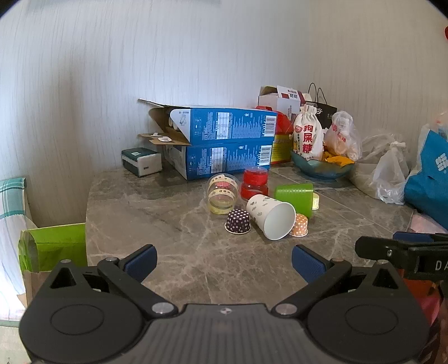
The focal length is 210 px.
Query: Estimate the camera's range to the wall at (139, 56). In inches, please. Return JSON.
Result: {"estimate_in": 21.9}
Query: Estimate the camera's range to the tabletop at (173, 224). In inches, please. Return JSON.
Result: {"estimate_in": 15.6}
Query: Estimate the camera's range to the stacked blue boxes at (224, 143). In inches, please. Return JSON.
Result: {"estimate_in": 23.1}
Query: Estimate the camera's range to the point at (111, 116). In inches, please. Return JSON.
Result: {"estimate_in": 23.7}
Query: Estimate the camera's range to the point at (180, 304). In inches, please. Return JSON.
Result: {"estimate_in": 9.3}
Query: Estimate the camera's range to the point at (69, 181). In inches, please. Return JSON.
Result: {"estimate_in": 23.6}
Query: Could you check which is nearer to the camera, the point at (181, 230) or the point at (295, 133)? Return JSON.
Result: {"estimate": "point at (181, 230)"}
